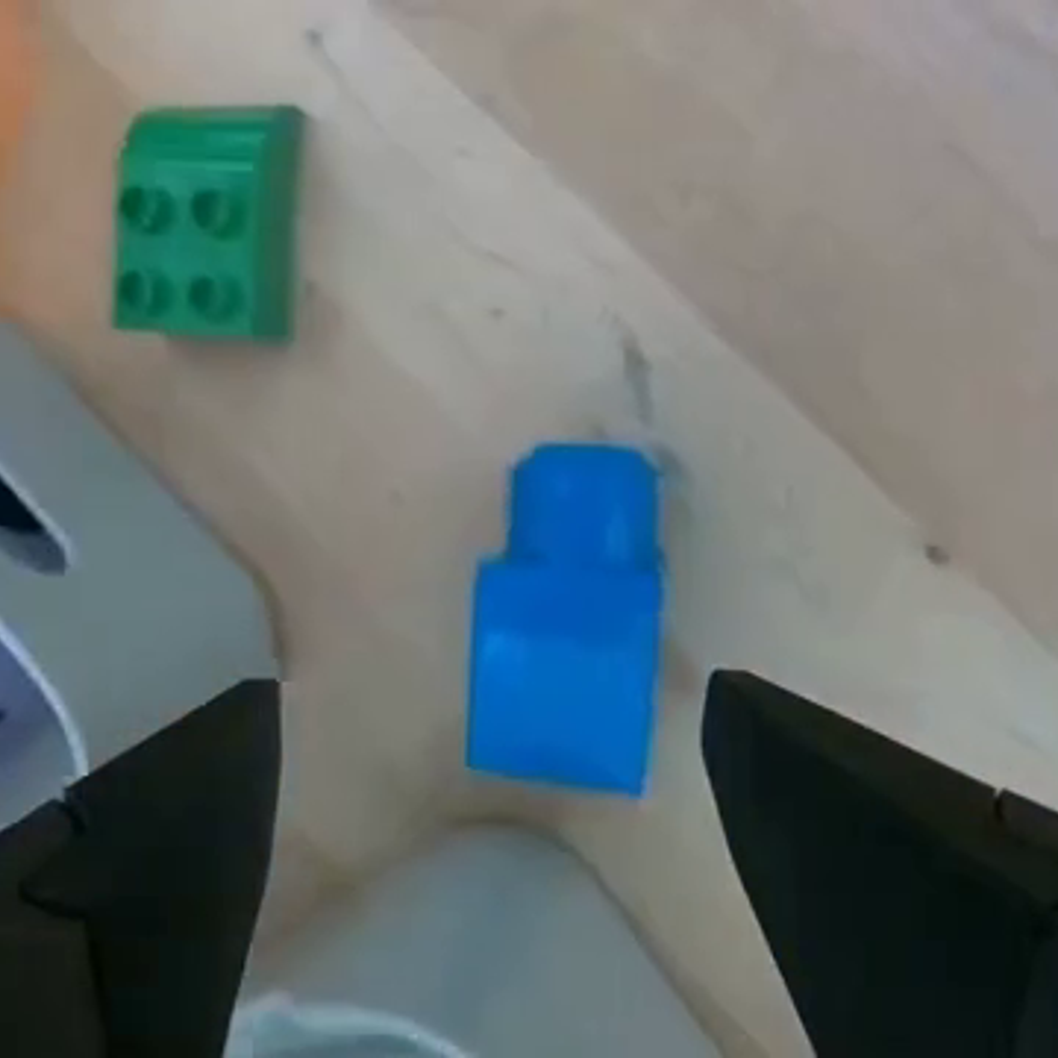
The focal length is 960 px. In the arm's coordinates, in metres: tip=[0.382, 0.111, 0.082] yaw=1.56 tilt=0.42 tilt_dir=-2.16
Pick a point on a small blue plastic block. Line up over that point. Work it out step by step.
Small blue plastic block: pixel (565, 598)
Going straight down, the gripper lands at: (574, 617)
Offset right in the image ≈ -0.001 m
Offset up in the image ≈ 0.003 m
Image right, in the arm's axes = (cos(yaw), sin(yaw)) = (cos(1.56), sin(1.56)) = (0.011, 1.000)
Image up, in the arm's axes = (-sin(yaw), cos(yaw)) = (-1.000, 0.011)
Move = offset right × image right + offset up × image up = -0.001 × (0.011, 1.000) + 0.003 × (-1.000, 0.011) = (-0.003, -0.001) m
Goal = tip + move = (0.382, 0.111) + (-0.003, -0.001) = (0.379, 0.110) m
Length of the move = √((-0.003)² + (-0.001)²) = 0.003 m
Lined up before moving (within 0.02 m)? 0.003 < 0.02, so yes
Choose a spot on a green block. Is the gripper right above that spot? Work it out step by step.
Green block: pixel (207, 160)
Going straight down, the gripper lands at: (574, 617)
Offset right in the image ≈ -0.073 m
Offset up in the image ≈ 0.082 m
Image right, in the arm's axes = (cos(yaw), sin(yaw)) = (cos(1.56), sin(1.56)) = (0.011, 1.000)
Image up, in the arm's axes = (-sin(yaw), cos(yaw)) = (-1.000, 0.011)
Move = offset right × image right + offset up × image up = -0.073 × (0.011, 1.000) + 0.082 × (-1.000, 0.011) = (-0.083, -0.072) m
Goal = tip + move = (0.382, 0.111) + (-0.083, -0.072) = (0.299, 0.039) m
Length of the move = √((-0.083)² + (-0.072)²) = 0.110 m
Lined up (within 0.02 m)? 0.110 ≥ 0.02, so no
